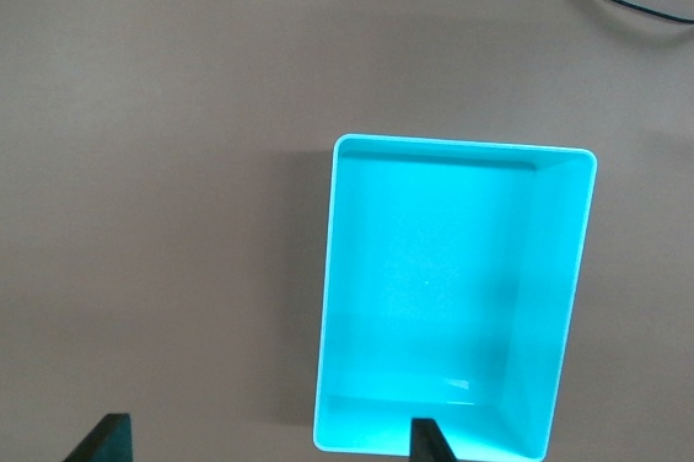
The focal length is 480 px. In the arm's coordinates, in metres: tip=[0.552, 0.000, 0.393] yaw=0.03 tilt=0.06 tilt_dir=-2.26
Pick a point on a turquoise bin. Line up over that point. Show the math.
Turquoise bin: pixel (457, 237)
Where the gripper would land: (307, 248)
Offset right in the image ≈ 0.173 m
Offset up in the image ≈ 0.012 m
Image right, in the arm's axes = (cos(yaw), sin(yaw)) = (cos(0.03), sin(0.03)) = (1.000, 0.030)
Image up, in the arm's axes = (-sin(yaw), cos(yaw)) = (-0.030, 1.000)
Move = offset right * image right + offset up * image up = 0.173 * (1.000, 0.030) + 0.012 * (-0.030, 1.000) = (0.173, 0.017) m
Goal = tip + move = (0.552, 0.000) + (0.173, 0.017) = (0.725, 0.017) m
Distance to move = sqrt(0.173^2 + 0.017^2) = 0.174 m
Lined up before moving (within 0.02 m)? 0.174 >= 0.02, so no
